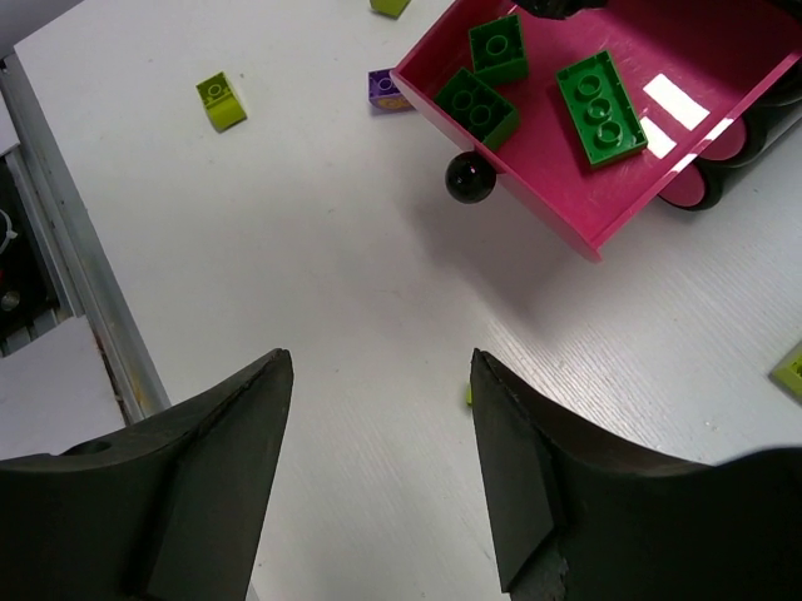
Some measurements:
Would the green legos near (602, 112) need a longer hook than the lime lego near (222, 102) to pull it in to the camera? no
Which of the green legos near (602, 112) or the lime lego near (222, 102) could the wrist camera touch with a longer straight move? the lime lego
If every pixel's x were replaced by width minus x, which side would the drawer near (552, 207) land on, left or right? left
